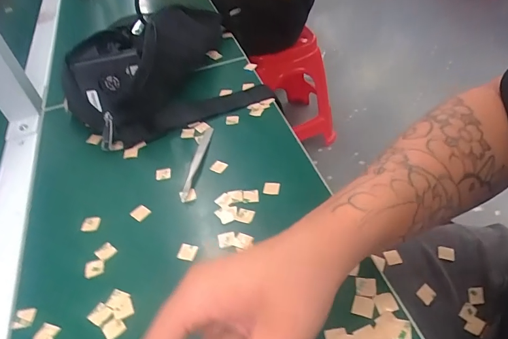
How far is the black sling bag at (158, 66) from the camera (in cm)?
52.4
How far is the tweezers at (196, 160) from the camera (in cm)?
43.2
